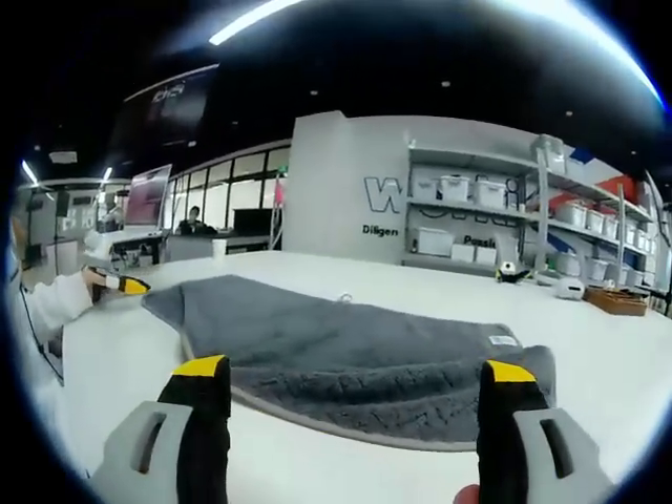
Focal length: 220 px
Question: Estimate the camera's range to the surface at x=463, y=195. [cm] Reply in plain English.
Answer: It's roughly 182 cm from the lens.

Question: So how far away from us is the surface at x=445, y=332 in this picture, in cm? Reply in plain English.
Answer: 34 cm.

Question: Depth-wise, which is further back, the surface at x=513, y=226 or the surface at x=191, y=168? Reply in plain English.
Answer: Probably the surface at x=191, y=168.

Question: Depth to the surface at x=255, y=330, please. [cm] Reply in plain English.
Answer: 30 cm or so.

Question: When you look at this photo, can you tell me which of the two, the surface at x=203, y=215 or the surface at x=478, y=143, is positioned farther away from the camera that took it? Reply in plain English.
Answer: The surface at x=203, y=215 is the more distant one.

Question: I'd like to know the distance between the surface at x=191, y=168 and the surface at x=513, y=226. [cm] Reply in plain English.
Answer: Close to 706 cm.

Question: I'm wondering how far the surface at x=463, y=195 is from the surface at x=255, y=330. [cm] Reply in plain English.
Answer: Straight line: 208 cm.

